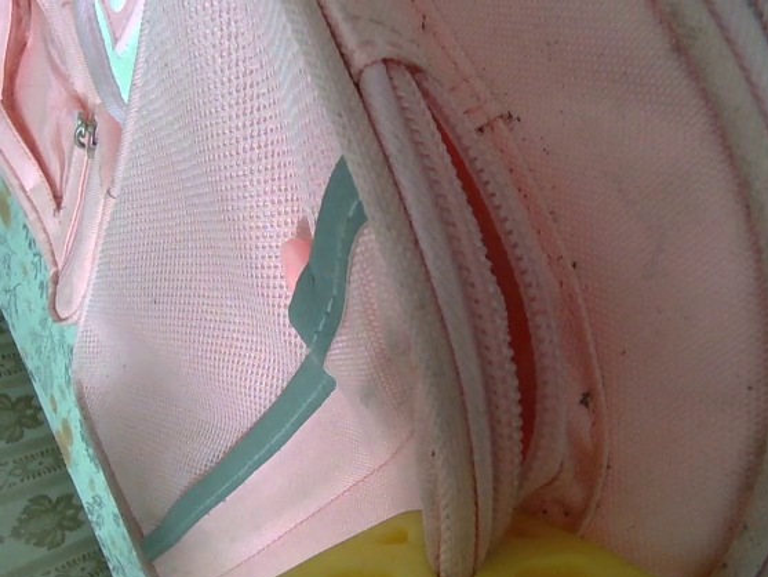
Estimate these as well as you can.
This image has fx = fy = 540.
the grey-green strip vertical offset from gripper line, gripper frame	1.5 inches up
the pink bag at x=583, y=304 vertical offset from gripper line, gripper frame	1.7 inches up
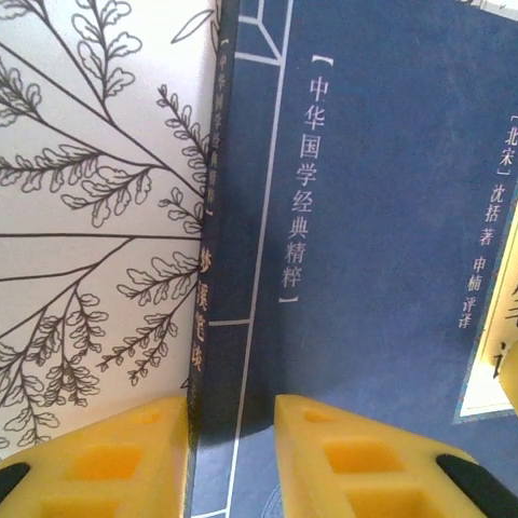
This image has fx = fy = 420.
the blue cover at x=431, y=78 vertical offset from gripper line, gripper frame	2.7 inches up
